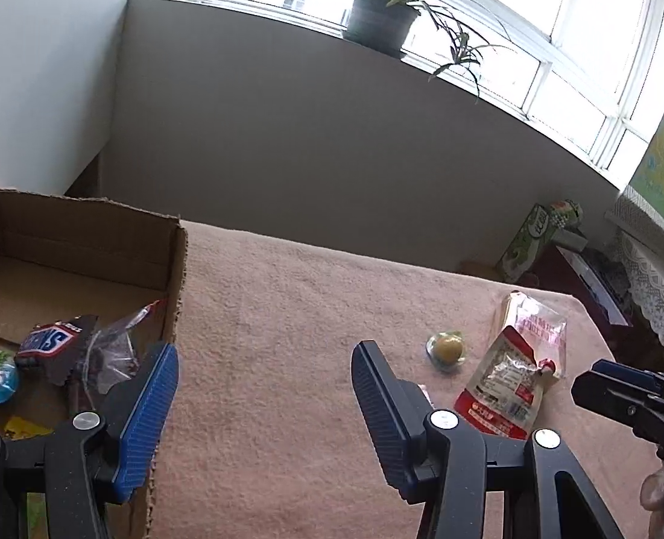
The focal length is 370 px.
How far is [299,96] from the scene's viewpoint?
68.1 centimetres

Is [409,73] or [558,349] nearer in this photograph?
[558,349]

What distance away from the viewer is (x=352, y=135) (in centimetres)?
75.5

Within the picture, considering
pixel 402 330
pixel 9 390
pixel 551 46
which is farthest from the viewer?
pixel 551 46

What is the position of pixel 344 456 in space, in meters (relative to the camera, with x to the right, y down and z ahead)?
(0.012, 0.119, 0.217)

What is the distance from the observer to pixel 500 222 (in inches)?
38.92

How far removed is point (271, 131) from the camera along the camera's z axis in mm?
715

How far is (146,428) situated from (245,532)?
12.6 centimetres

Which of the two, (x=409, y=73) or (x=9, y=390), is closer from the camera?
(x=9, y=390)

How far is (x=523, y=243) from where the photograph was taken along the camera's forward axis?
1.000 m

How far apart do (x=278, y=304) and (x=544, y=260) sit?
90.6 cm

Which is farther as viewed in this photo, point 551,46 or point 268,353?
point 551,46

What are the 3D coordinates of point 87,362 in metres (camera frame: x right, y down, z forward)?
(-0.112, 0.045, 0.141)

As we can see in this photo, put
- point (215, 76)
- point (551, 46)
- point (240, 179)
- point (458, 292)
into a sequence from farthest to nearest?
point (551, 46) → point (240, 179) → point (215, 76) → point (458, 292)

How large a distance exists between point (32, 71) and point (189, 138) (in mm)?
417

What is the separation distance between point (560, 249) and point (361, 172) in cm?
60.6

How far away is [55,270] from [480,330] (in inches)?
15.97

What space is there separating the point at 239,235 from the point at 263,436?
7.87 inches

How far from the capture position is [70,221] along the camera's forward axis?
8.29 inches

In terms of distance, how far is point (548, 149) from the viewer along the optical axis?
85.8cm

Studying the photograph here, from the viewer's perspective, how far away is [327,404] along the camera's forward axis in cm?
24.3

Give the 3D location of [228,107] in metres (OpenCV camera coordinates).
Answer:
(-0.198, -0.324, 0.666)

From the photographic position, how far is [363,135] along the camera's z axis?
0.758 meters
